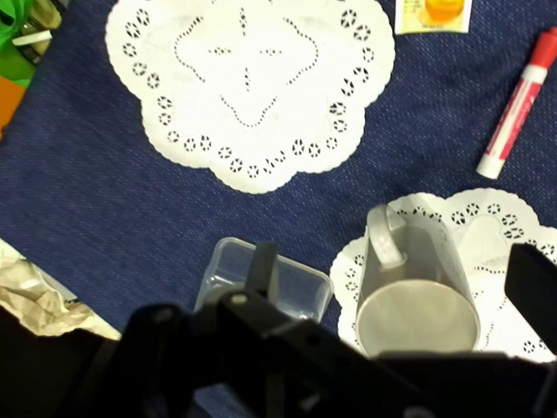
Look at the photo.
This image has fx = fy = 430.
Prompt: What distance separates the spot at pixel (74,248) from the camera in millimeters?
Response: Estimated at 493 millimetres.

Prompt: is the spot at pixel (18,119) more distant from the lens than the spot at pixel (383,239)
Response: yes

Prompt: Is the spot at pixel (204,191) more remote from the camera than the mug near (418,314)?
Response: yes

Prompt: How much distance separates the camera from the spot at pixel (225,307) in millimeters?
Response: About 113 millimetres.

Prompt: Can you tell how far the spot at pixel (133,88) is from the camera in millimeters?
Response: About 398 millimetres.

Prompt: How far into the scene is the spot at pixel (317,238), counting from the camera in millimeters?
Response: About 424 millimetres.

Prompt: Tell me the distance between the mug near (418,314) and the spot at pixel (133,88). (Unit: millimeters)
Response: 311 millimetres or so.

